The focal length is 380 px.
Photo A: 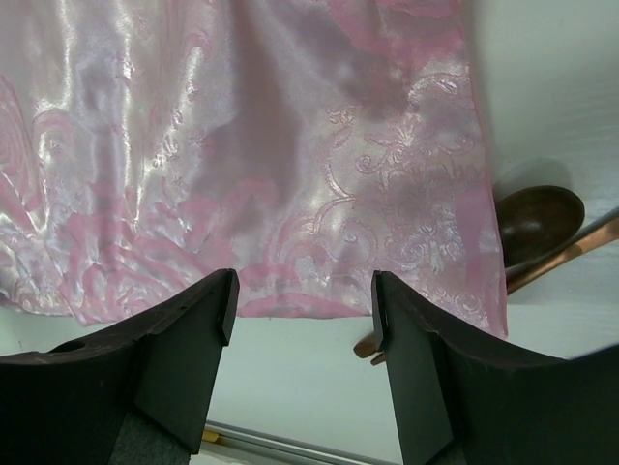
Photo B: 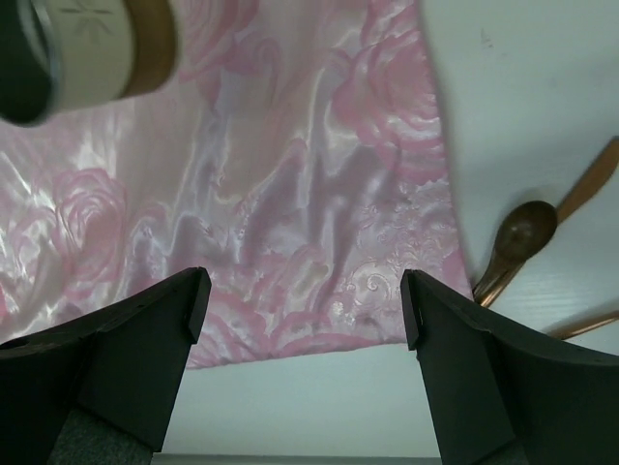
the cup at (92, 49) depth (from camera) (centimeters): 16
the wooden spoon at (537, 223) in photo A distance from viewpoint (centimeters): 16
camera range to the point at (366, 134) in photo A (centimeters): 17
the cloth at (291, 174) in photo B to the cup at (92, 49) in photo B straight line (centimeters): 16
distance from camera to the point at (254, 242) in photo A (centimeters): 24
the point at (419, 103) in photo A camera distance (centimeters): 16
